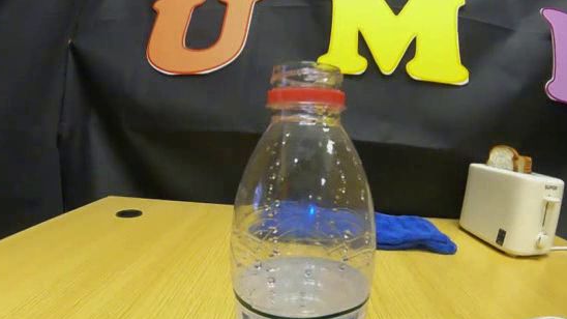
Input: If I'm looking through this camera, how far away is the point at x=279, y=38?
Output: Approximately 69.7 centimetres.
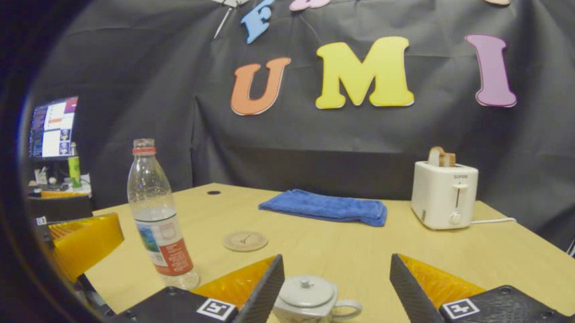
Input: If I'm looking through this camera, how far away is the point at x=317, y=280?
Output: Approximately 17.6 centimetres.
